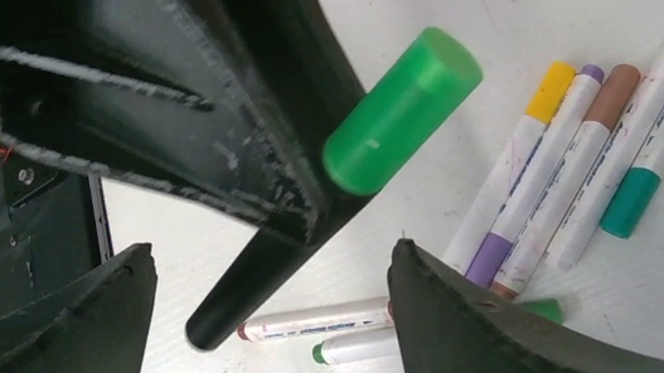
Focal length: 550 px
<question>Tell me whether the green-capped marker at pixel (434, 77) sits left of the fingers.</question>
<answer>No</answer>
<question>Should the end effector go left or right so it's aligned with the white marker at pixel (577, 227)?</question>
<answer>Right, I think.</answer>
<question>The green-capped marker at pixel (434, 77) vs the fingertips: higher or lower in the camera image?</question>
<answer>The green-capped marker at pixel (434, 77) is higher in the camera image.</answer>
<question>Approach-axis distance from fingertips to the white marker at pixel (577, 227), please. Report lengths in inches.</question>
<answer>Still 2.3 in.</answer>
